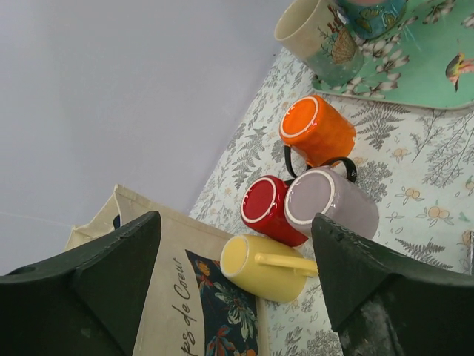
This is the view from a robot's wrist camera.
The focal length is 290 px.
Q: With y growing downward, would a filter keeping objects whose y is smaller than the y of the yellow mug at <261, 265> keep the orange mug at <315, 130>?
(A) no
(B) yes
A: B
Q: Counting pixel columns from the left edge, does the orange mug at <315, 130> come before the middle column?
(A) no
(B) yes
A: A
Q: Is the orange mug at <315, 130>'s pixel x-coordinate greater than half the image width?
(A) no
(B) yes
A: B
